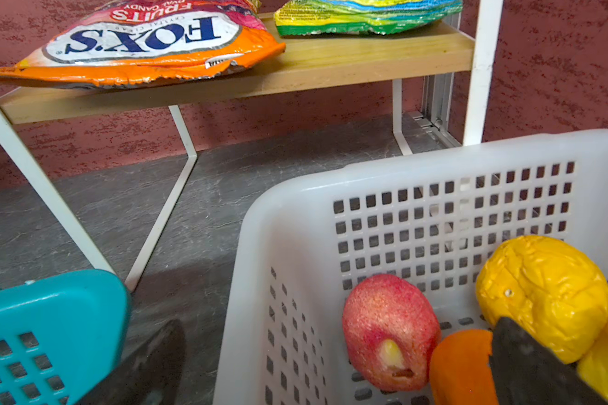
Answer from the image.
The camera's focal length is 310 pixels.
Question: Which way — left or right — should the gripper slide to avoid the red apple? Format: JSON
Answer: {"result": "left"}

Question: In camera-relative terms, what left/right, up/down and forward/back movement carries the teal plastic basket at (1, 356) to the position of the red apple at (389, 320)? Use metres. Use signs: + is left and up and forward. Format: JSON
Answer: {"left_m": -0.182, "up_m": 0.005, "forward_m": 0.024}

